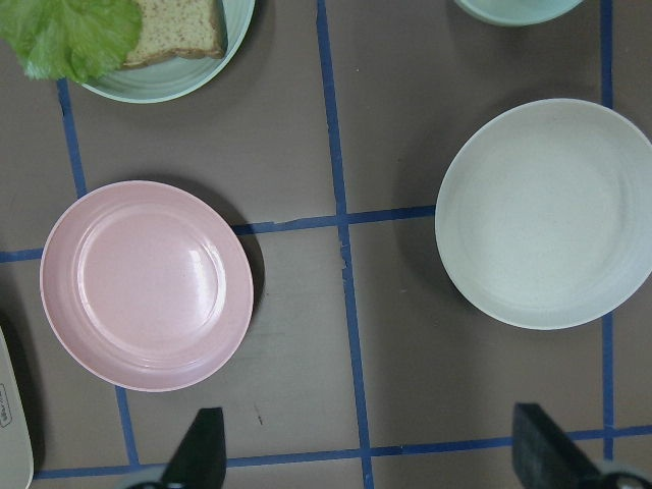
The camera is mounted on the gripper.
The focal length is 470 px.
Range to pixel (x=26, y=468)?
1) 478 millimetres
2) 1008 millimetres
1
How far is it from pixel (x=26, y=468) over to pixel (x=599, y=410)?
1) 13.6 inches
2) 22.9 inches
2
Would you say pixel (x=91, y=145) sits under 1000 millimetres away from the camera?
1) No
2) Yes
2
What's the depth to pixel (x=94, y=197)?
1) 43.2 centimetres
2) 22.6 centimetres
1
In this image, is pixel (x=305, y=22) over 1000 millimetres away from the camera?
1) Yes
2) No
2
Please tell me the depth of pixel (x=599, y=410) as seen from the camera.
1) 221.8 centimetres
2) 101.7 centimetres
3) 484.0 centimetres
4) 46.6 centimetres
4
